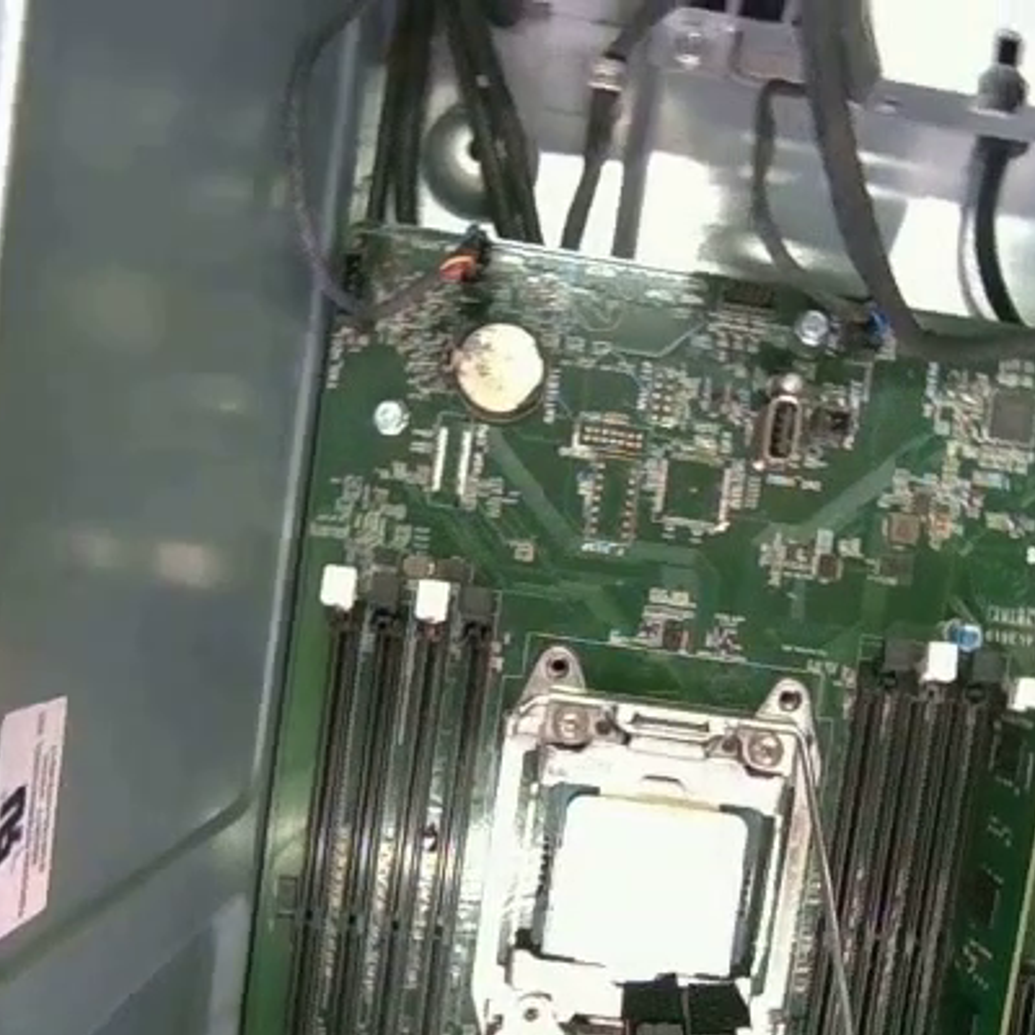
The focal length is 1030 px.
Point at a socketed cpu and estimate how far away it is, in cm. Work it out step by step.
Location: (640, 883)
Edges: (550, 879), (742, 902)
Span in the image = sqrt((742 - 550)**2 + (902 - 879)**2) = 193 px
Physical span ~ 4.6 cm
Distance from the camera = focal length * physical span / span in the image = 1030 * 4.6 / 193 = 24.5 cm
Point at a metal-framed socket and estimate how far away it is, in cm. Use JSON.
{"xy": [653, 738], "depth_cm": 24.3}
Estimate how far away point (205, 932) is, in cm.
22.7
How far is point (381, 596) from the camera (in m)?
0.225
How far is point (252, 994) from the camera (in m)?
0.247
